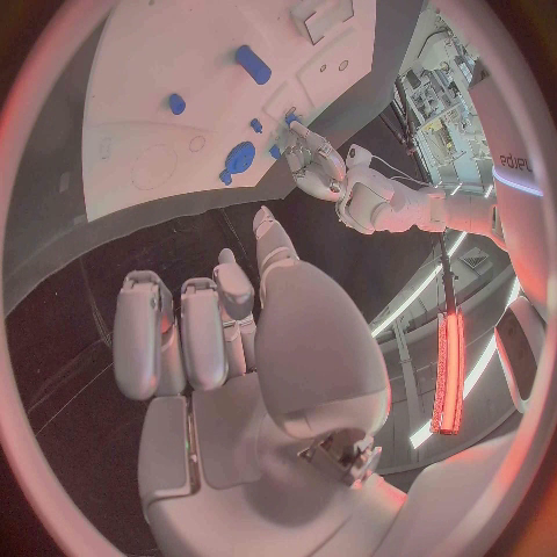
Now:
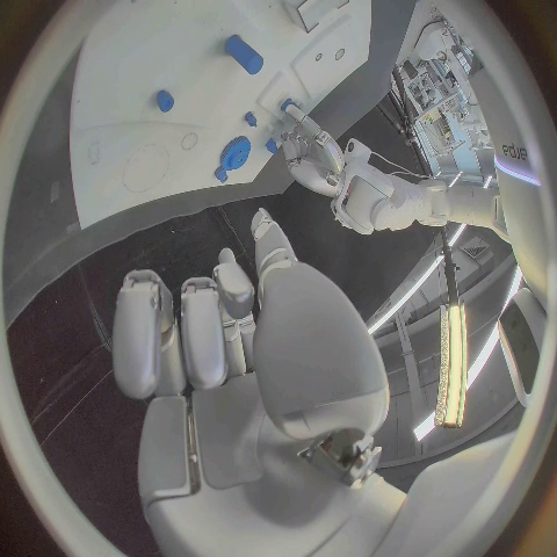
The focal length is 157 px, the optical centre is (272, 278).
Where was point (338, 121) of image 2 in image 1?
[340, 130]
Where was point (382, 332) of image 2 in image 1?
[380, 340]
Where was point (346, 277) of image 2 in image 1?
[345, 284]
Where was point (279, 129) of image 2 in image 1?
[283, 137]
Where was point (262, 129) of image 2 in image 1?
[267, 135]
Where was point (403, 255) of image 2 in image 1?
[402, 263]
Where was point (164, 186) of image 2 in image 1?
[170, 185]
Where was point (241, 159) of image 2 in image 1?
[246, 163]
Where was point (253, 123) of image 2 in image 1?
[258, 129]
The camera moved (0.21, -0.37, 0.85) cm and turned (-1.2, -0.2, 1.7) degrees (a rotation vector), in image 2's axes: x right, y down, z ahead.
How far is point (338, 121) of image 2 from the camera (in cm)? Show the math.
Match in image 1: (340, 130)
Lens distortion: too large to triangulate
Depth ≈ 39.8 cm
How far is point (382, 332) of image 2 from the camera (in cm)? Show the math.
Match in image 1: (380, 340)
Lens distortion: too large to triangulate
Depth ≈ 228.8 cm
